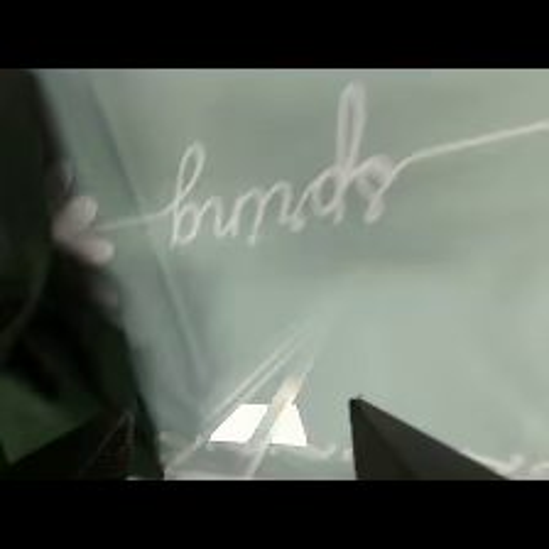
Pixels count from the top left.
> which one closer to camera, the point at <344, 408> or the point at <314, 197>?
The point at <314, 197>.
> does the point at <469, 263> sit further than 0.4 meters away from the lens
No.
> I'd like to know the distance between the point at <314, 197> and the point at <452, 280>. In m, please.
0.056 meters.
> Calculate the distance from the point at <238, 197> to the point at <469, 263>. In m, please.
0.088 meters.
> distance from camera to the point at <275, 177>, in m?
0.209 meters.
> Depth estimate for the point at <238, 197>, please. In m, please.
0.219 meters.
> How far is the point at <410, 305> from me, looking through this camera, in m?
0.202 meters.
